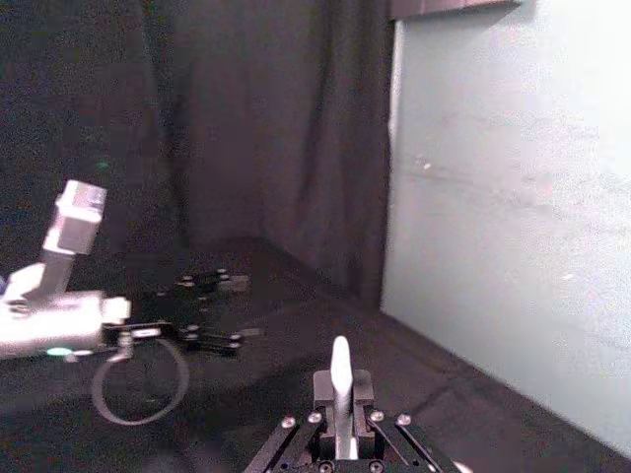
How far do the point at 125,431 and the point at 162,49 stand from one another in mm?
639

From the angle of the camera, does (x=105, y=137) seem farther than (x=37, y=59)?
Yes

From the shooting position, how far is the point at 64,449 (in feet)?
1.268

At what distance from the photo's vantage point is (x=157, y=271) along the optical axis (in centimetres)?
77.4

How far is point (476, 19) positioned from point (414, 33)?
5.60 inches

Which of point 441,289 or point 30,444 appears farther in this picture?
point 441,289

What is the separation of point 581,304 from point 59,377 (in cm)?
81.1

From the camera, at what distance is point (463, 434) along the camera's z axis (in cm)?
40.9

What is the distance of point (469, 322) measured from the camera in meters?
0.863

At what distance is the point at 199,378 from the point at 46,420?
0.537ft

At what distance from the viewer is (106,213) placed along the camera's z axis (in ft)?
2.533

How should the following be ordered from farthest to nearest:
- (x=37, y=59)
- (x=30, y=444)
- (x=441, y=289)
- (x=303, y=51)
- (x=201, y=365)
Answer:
(x=441, y=289) > (x=303, y=51) > (x=37, y=59) > (x=201, y=365) > (x=30, y=444)

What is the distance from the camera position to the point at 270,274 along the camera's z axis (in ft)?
2.495

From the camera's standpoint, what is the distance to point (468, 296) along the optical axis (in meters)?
0.850

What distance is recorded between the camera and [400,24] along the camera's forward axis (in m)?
0.828

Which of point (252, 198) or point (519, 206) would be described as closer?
point (519, 206)

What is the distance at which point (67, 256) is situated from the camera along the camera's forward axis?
1.012 ft

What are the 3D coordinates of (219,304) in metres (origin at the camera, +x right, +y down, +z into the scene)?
(-0.161, 0.113, 0.655)

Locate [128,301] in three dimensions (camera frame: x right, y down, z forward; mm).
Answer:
(-196, 67, 406)

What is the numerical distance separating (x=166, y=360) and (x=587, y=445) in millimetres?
493

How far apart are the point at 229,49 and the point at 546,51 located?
57.0 centimetres

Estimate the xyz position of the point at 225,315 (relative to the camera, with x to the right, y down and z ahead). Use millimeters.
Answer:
(-144, 127, 623)

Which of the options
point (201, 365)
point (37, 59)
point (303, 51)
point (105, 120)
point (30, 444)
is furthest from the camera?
point (303, 51)
